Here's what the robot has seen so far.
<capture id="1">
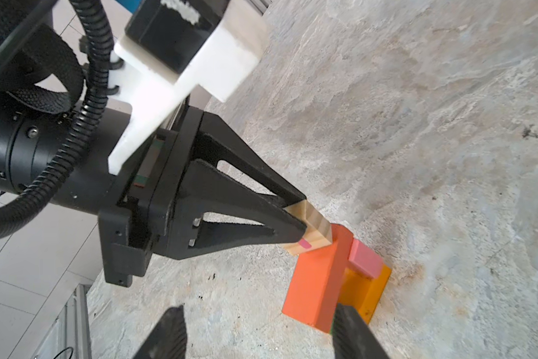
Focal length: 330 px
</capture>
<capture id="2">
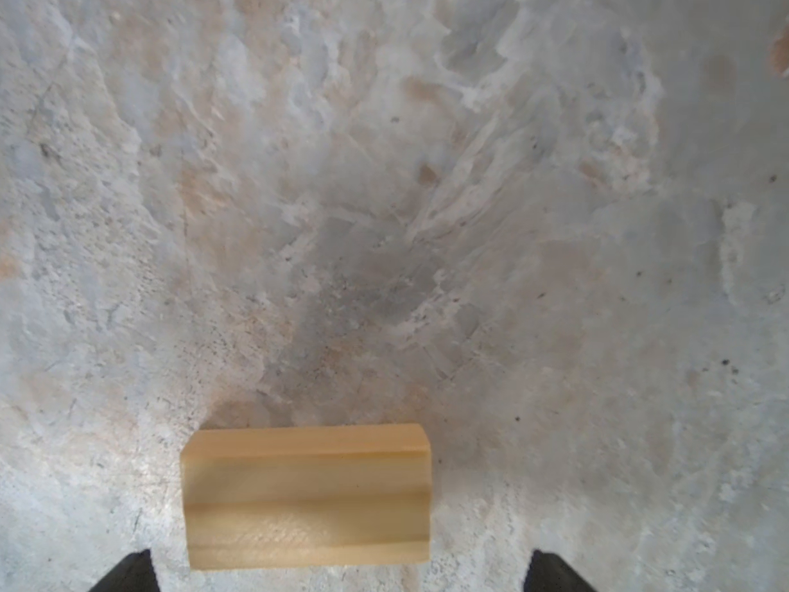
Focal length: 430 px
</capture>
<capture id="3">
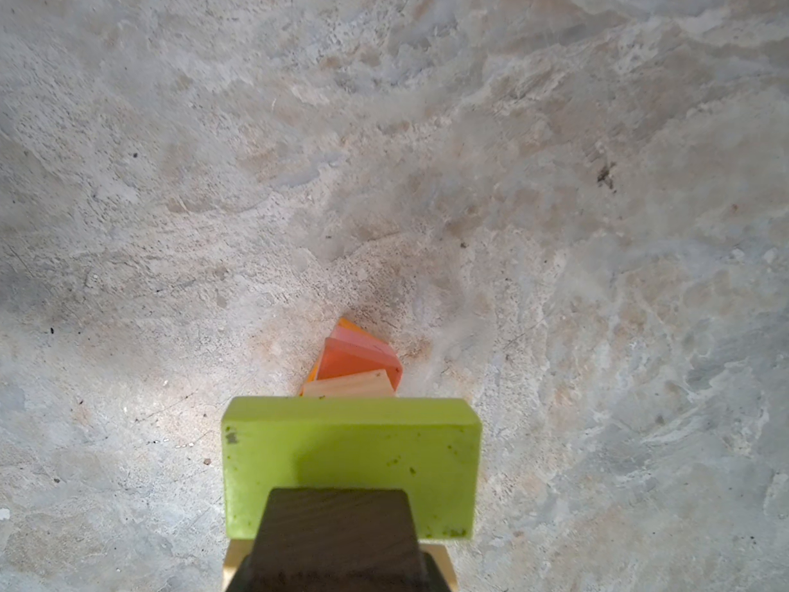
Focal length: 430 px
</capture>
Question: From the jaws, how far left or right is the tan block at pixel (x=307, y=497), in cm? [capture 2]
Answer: 0.6 centimetres left.

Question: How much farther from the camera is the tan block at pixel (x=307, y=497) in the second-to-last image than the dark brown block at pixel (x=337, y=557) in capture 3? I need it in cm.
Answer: 2.5 centimetres.

